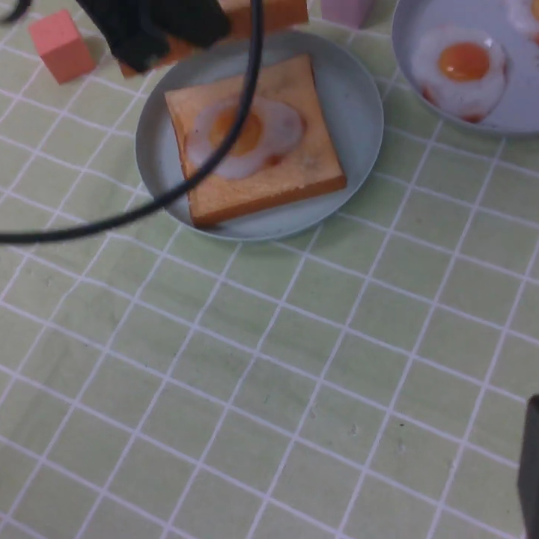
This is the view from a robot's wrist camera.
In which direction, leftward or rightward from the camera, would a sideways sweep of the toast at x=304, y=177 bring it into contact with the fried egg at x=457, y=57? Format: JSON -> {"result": "rightward"}
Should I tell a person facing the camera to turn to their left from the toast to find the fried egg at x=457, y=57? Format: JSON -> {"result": "yes"}
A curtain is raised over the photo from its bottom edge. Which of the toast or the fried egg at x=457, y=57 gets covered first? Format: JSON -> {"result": "the toast"}
